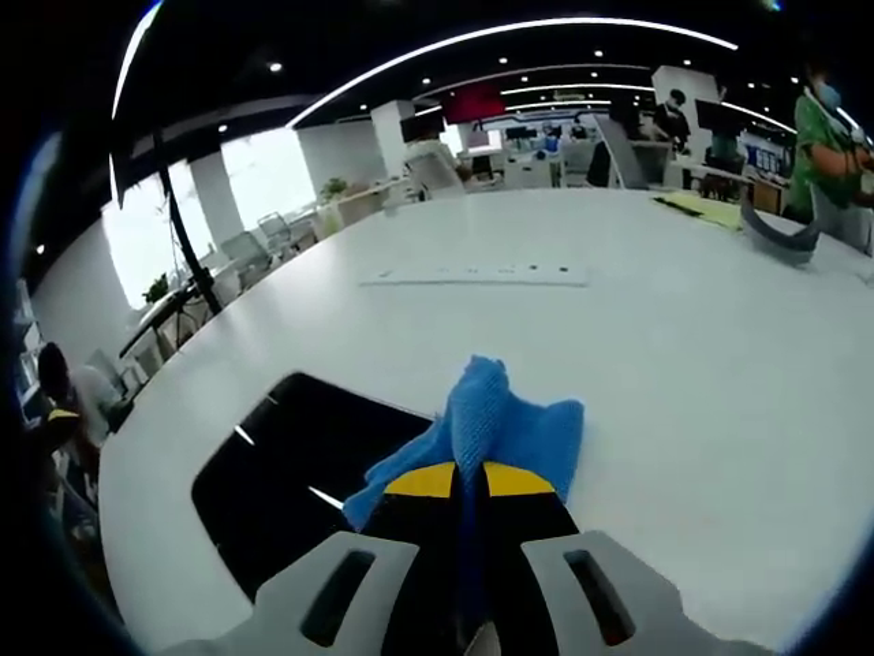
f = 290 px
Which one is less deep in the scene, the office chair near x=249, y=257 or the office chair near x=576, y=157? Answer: office chair near x=576, y=157
